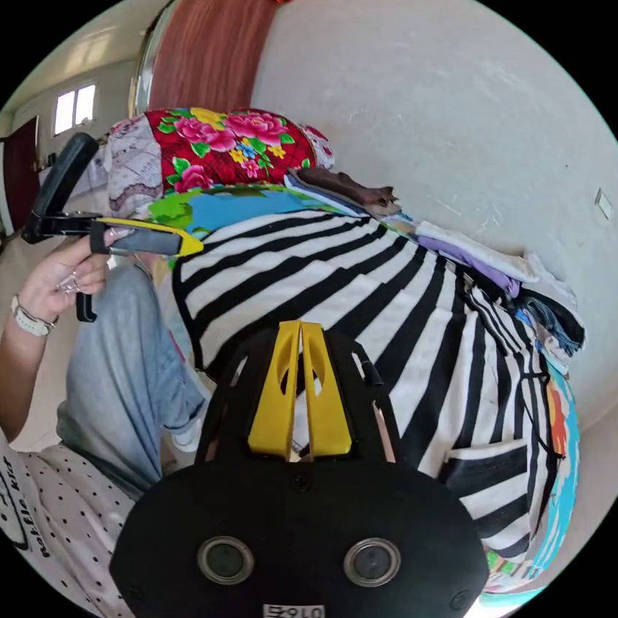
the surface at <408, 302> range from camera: 0.378m.
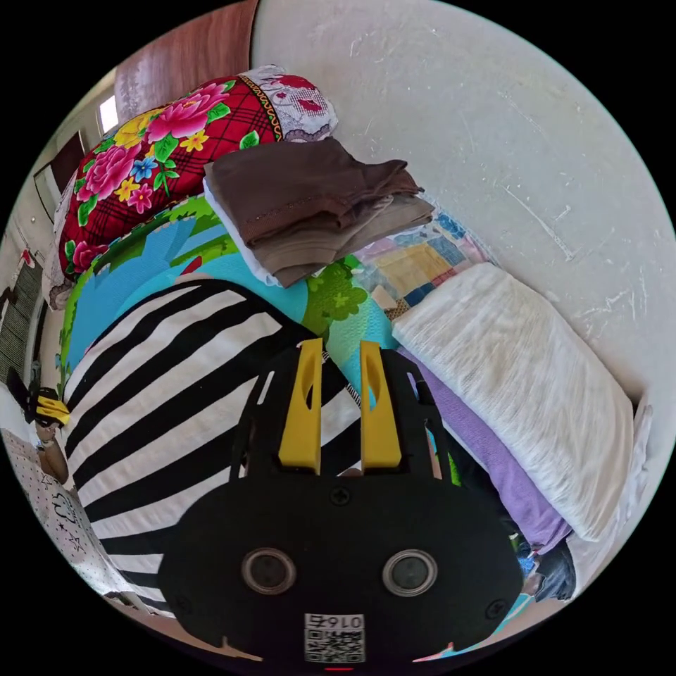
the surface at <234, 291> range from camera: 0.269m.
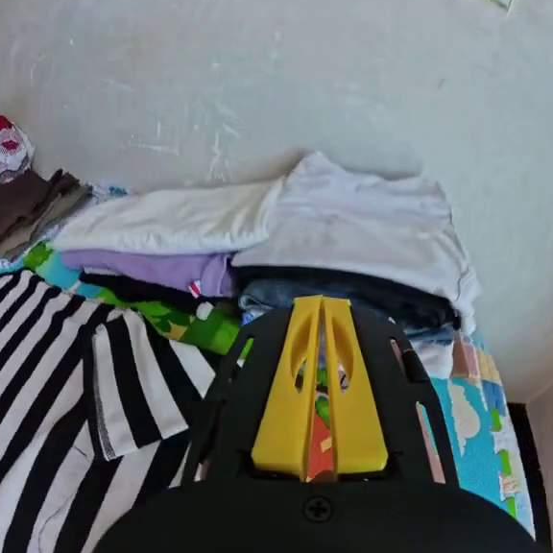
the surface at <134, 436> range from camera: 0.283m.
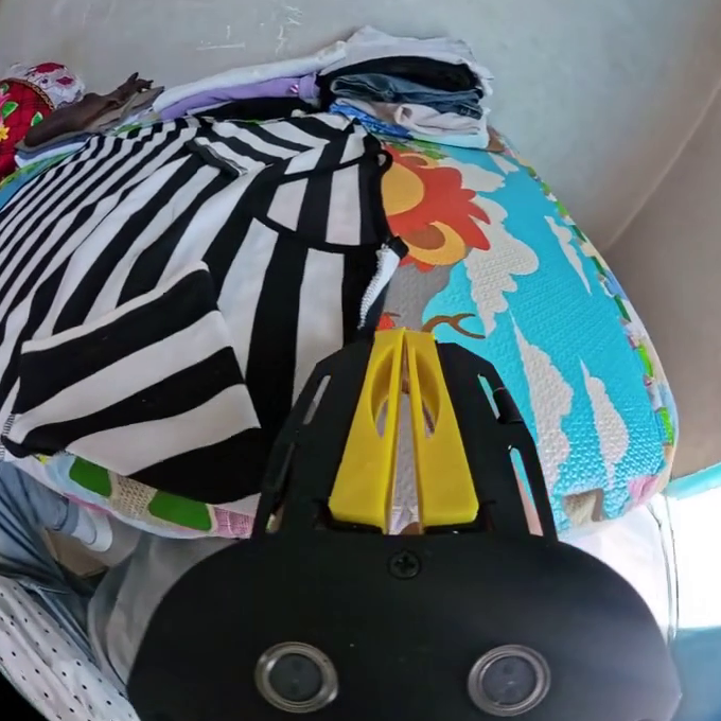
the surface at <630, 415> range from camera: 0.218m.
